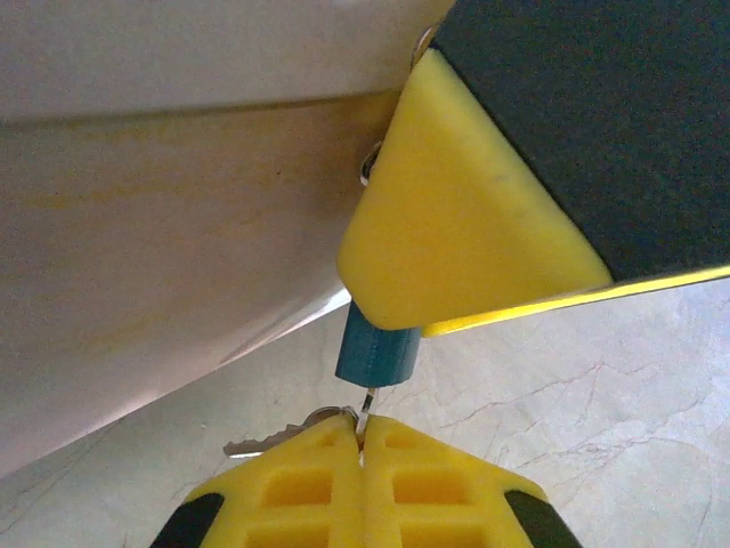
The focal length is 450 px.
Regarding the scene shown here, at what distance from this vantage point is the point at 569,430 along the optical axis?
0.18 m

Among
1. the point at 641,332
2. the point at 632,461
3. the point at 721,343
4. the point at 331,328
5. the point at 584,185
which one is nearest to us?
the point at 584,185

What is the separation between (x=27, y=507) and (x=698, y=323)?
1.088ft

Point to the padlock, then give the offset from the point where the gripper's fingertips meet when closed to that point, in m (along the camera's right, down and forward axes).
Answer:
(376, 355), offset (0.003, -0.021, -0.011)

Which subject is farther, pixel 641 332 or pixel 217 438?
pixel 641 332

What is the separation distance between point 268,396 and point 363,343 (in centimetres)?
7.1

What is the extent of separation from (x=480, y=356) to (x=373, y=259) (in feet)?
0.42

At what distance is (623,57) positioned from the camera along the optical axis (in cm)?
4.7

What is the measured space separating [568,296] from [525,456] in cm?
13.8

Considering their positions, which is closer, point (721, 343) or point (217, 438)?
point (217, 438)

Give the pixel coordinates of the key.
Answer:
(281, 438)

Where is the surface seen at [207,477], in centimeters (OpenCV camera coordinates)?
(-4.2, 5.5, 12.2)

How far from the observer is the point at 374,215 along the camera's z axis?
0.07m

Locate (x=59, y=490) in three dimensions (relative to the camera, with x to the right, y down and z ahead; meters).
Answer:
(-0.073, 0.052, 0.108)

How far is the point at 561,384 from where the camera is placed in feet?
0.64

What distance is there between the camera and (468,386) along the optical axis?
0.17 meters

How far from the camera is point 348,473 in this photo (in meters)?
0.07

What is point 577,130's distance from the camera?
4.9cm

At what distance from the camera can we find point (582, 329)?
22.2cm
